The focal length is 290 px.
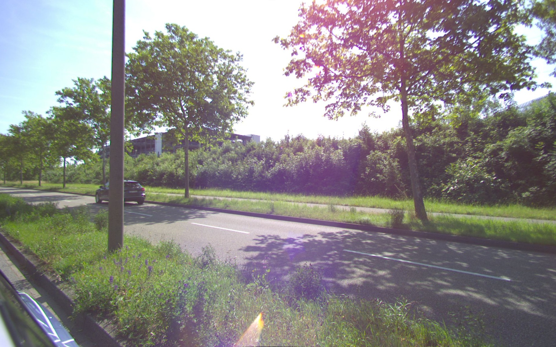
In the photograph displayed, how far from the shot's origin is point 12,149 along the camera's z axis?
151 feet

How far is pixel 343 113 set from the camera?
1262 centimetres

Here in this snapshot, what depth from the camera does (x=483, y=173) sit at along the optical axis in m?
17.1

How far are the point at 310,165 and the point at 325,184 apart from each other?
2.43 m

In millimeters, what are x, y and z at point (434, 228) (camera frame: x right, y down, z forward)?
(4615, 1555, 8301)

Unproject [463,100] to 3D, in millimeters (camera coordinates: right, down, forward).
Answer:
(7927, -2928, 12054)

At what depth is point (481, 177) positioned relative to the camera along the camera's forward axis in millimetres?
17392

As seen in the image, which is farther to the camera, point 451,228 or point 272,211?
point 272,211

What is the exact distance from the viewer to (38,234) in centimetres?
627

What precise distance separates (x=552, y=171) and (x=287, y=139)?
2526 centimetres

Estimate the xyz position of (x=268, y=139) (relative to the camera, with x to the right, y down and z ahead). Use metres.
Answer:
(-0.66, -4.24, 38.14)

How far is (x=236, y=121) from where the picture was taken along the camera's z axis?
21.4 m

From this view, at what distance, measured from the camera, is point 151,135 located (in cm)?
2191

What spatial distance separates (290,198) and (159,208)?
28.5 ft

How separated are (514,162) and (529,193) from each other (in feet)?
7.58

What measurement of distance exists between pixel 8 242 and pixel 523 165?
78.4 feet

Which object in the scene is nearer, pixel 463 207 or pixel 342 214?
pixel 342 214

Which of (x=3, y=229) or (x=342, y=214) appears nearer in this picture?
(x=3, y=229)

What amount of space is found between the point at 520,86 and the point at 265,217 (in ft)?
30.6

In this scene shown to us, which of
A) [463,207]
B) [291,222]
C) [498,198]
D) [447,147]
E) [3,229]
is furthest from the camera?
[447,147]

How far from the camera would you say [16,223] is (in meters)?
7.56

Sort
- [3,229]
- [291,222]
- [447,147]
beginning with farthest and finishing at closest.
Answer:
1. [447,147]
2. [291,222]
3. [3,229]

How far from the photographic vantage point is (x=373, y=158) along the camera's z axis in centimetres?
2408
